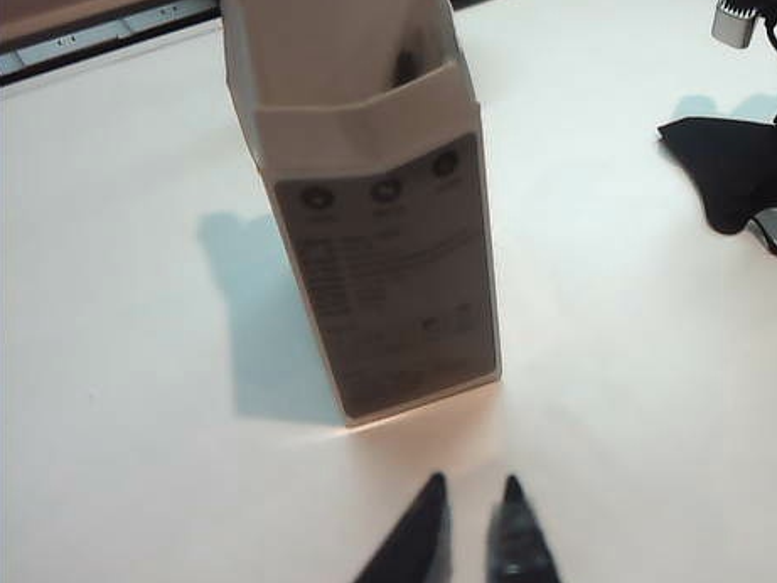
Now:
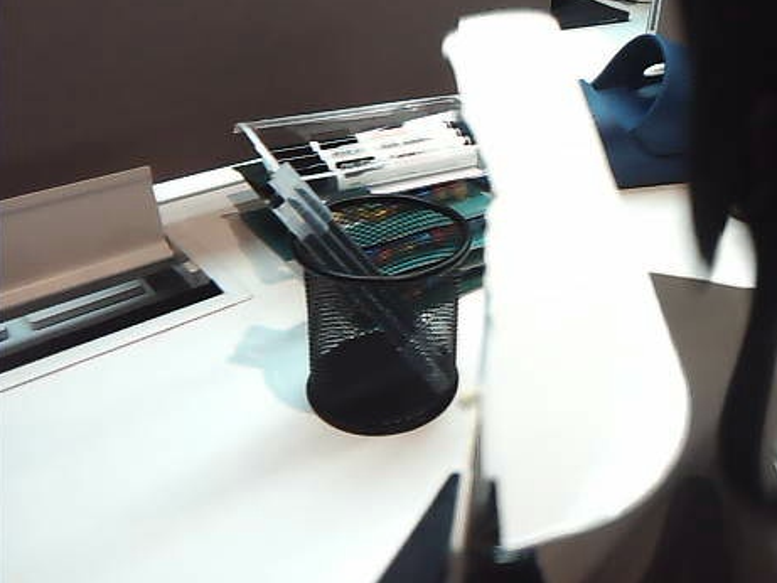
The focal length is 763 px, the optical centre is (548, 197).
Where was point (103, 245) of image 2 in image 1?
out of view
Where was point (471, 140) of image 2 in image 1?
out of view
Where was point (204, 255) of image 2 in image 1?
out of view
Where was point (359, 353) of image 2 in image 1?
hidden
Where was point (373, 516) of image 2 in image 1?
hidden
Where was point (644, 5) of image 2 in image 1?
out of view
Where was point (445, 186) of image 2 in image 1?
out of view
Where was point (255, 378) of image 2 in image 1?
hidden
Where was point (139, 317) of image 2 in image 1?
[210, 16]
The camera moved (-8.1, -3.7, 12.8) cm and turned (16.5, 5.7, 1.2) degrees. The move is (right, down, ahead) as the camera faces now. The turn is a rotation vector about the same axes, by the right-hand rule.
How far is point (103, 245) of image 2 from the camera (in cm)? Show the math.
Match in image 1: out of view, so can't triangulate
Depth ≈ 52.1 cm
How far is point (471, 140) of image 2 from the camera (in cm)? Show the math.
Match in image 1: out of view, so can't triangulate
Depth ≈ 57.0 cm
